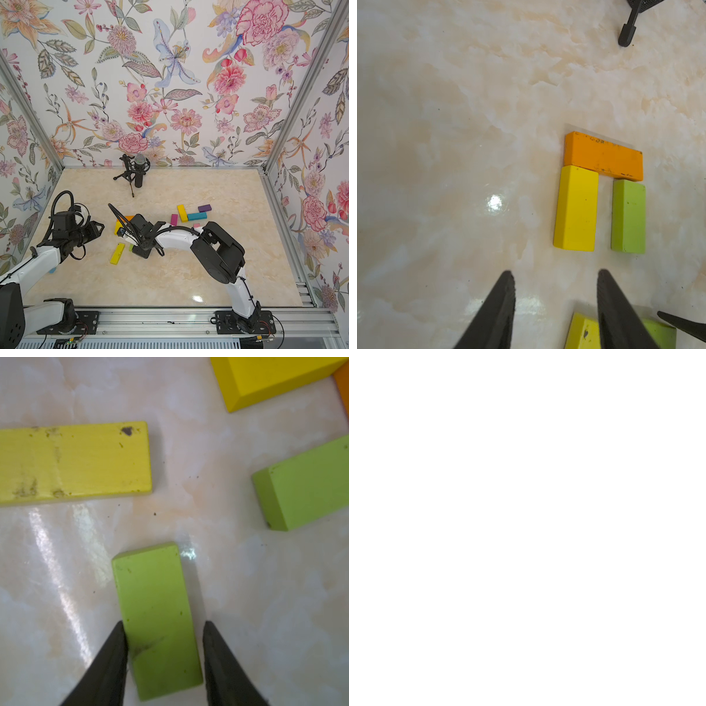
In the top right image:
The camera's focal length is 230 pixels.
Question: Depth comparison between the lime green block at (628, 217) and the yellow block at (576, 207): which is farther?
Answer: the lime green block

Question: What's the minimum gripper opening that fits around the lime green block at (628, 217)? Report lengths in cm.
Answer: Just about 3.2 centimeters.

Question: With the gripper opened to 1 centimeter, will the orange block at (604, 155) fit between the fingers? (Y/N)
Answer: N

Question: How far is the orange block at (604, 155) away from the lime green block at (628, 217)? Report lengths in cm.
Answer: Close to 5.7 centimeters.

